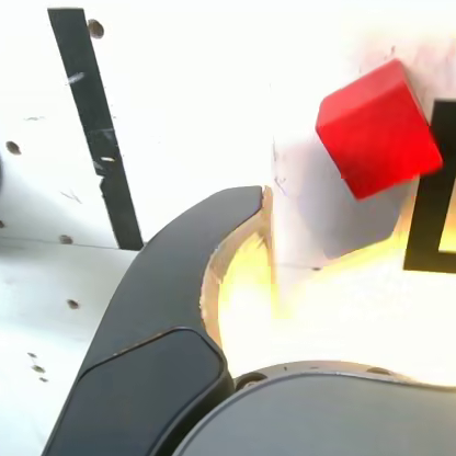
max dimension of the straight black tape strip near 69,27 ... 5.8 in
